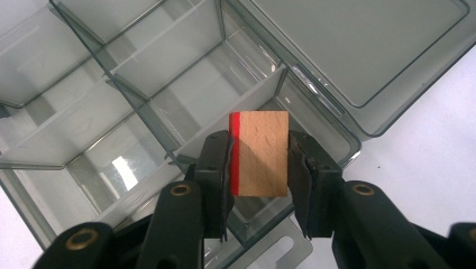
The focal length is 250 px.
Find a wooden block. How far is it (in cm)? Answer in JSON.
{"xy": [258, 127], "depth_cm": 8.4}
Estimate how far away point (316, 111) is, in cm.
14.1
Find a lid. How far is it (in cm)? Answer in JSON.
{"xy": [372, 48], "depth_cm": 14.3}
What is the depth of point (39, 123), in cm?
15.0
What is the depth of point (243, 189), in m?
0.089
